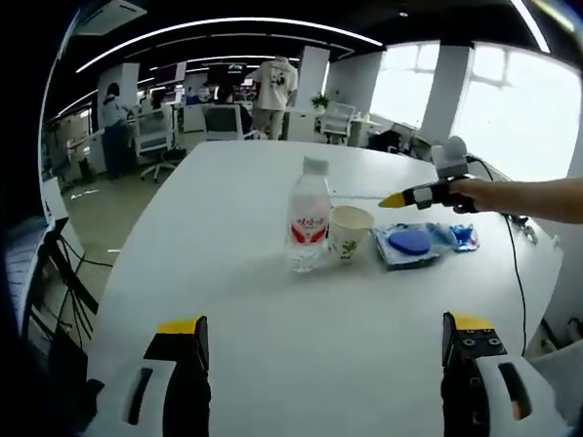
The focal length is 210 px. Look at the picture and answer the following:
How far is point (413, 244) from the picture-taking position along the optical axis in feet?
1.201

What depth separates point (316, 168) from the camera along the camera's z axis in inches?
9.11

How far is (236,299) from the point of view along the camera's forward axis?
0.858 feet

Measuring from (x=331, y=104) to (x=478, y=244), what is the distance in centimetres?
304.2

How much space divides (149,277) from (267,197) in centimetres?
32.3

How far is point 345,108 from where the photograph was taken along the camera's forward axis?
9.424 feet

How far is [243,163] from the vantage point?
0.690 meters

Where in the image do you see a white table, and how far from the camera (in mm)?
[279, 322], 240 mm

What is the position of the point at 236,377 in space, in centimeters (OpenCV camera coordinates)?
(-6.7, 17.2, 17.2)

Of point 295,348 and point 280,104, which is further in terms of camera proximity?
point 280,104

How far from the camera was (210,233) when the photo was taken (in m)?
0.373

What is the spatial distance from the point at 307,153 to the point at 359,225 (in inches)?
23.69

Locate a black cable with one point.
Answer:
(517, 272)

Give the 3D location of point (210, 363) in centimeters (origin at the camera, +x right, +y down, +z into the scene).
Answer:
(-10.0, 16.2, 18.1)

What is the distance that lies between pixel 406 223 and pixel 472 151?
98.40 inches

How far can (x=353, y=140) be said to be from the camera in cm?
320.6

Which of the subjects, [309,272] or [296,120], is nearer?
[309,272]

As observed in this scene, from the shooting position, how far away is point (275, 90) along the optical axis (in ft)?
7.176

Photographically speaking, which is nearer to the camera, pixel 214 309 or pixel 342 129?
pixel 214 309
